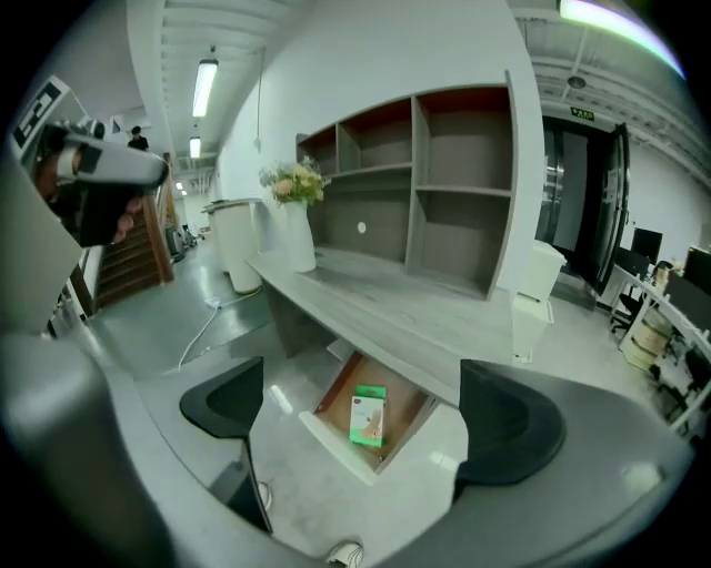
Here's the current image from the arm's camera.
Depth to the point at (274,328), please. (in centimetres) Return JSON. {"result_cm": 97.1}
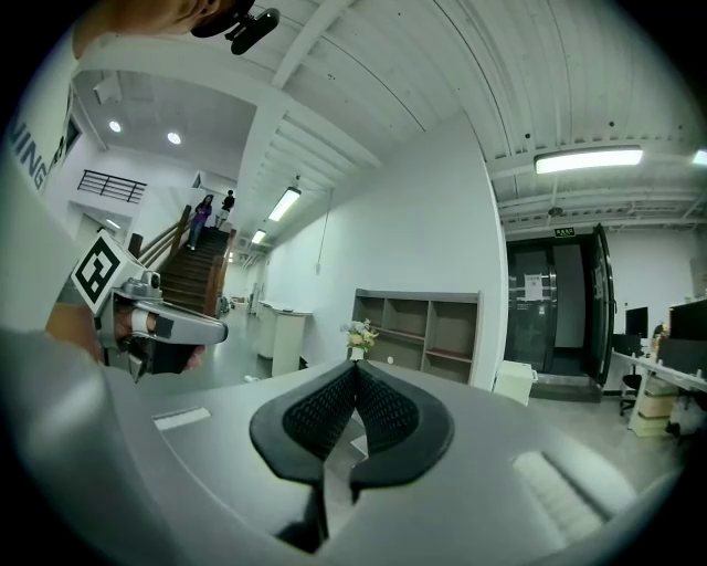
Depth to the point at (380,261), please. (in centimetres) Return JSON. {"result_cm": 134.4}
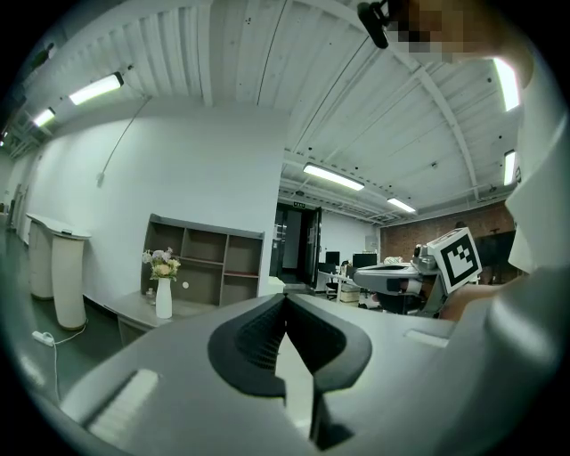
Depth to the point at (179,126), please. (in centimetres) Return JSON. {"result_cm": 97.3}
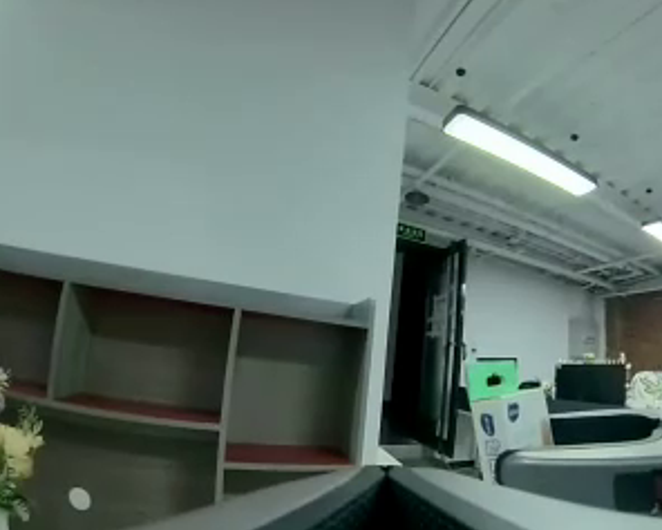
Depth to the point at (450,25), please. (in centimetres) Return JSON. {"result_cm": 150.7}
